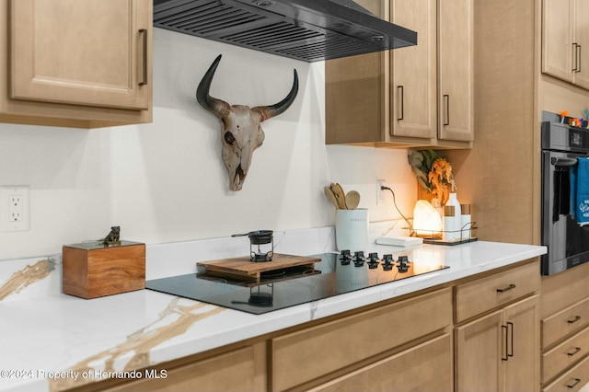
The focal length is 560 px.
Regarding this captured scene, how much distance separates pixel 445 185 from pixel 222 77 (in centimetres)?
140

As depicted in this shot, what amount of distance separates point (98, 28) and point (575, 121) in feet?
8.35

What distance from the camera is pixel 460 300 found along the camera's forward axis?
2055mm

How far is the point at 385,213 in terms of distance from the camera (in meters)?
2.86

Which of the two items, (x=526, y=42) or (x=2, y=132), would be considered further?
(x=526, y=42)

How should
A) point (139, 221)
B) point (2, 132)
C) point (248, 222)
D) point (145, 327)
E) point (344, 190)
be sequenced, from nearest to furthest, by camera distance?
point (145, 327)
point (2, 132)
point (139, 221)
point (248, 222)
point (344, 190)

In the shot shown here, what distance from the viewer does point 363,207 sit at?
2.73m

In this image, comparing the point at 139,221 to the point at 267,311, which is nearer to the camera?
the point at 267,311

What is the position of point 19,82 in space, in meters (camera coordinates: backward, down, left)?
(-1.22, -0.25, 0.60)

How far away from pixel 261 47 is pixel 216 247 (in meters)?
0.80

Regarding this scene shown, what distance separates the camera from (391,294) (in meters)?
1.68

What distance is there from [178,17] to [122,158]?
487mm

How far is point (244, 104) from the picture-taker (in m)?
2.17

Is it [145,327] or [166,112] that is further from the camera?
[166,112]

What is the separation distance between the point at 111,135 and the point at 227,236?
58 cm

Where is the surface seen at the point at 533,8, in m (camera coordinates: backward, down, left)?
(-2.67, -0.89, -1.14)

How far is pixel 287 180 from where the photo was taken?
235cm

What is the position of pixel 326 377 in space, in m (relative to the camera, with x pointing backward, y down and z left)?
(-1.50, 0.49, -0.09)

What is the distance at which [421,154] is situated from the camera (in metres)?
2.99

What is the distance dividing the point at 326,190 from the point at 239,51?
728 mm

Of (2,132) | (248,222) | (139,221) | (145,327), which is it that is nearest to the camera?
(145,327)

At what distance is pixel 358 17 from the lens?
1.86 m

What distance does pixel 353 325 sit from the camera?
5.17ft
